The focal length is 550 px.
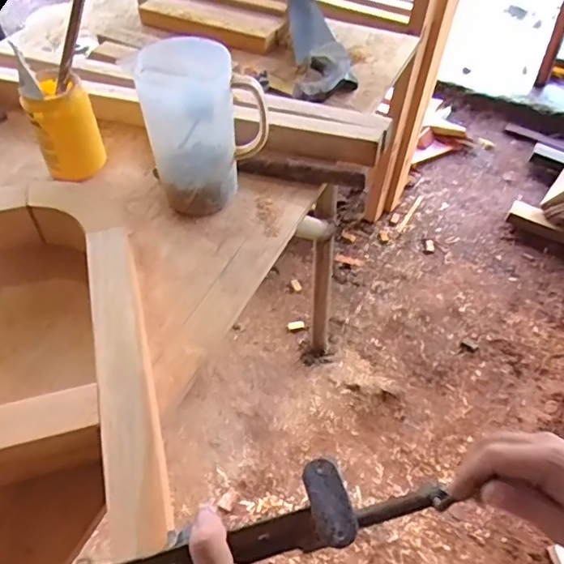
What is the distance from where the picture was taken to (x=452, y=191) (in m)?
2.118

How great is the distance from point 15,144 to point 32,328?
1.329 ft

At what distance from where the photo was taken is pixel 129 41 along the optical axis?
108.5 centimetres

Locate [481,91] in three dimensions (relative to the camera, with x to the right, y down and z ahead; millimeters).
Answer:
(834, -796, 2284)

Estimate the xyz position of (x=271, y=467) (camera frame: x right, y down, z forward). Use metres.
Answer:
(-0.027, 0.493, 1.451)

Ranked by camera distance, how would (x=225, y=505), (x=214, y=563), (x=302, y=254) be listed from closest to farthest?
1. (x=214, y=563)
2. (x=225, y=505)
3. (x=302, y=254)

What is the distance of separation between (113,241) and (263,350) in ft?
3.414

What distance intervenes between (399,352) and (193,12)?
1084 mm

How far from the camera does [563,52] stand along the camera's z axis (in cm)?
231.0

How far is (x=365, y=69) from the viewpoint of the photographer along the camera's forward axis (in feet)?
3.468

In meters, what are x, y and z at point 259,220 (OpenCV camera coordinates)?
(-0.033, -0.090, 0.807)

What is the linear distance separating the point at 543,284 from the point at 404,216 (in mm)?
528

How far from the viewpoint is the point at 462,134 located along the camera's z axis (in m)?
2.227

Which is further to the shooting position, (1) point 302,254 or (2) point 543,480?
(1) point 302,254

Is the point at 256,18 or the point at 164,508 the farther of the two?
the point at 256,18

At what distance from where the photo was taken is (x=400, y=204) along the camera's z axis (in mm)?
2048

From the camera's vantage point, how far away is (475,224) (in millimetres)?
1999

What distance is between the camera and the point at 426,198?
2.081 m

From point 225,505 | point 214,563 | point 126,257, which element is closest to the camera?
point 214,563

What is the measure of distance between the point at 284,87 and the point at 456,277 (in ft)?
3.404

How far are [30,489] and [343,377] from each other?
1146mm

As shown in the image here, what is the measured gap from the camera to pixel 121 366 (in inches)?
22.16

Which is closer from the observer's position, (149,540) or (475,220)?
(149,540)
